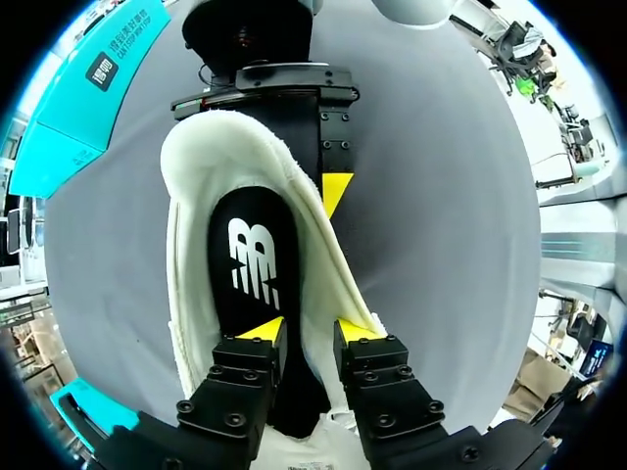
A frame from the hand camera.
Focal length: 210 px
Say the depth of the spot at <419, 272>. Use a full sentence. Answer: As far as I can tell, the spot at <419, 272> is 16.9 centimeters from the camera.
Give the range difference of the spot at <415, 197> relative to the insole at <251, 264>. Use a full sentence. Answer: The distance from the camera to the spot at <415, 197> minus the distance to the insole at <251, 264> comes out to 4.3 centimeters.
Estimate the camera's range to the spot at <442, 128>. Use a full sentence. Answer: Along the camera's viewing axis, the spot at <442, 128> is 17.2 centimeters out.
